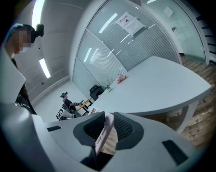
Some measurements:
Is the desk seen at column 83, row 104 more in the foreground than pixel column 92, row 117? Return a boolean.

false

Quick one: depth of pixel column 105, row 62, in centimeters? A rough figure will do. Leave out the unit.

126

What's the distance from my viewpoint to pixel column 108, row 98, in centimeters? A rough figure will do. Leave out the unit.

53

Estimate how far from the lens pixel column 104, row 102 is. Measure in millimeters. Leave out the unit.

507

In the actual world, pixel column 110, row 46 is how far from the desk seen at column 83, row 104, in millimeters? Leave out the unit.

2057

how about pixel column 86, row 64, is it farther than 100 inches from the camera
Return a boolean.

false

